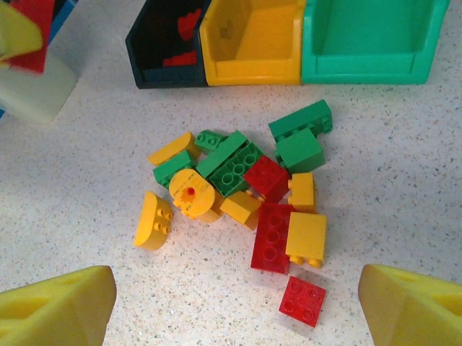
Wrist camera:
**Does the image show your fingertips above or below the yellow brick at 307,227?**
below

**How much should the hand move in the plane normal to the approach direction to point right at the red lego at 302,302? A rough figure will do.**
right: 2 in / down: 5 in

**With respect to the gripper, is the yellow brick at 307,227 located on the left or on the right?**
right

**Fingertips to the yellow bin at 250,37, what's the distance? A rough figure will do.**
16 in

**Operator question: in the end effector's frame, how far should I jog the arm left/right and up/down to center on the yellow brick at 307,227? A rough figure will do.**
right: 3 in / down: 3 in

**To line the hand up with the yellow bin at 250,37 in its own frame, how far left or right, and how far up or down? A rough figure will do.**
right: 1 in / up: 3 in

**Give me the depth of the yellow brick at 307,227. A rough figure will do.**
10 in

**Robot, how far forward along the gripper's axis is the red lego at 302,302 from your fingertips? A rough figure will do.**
4 in

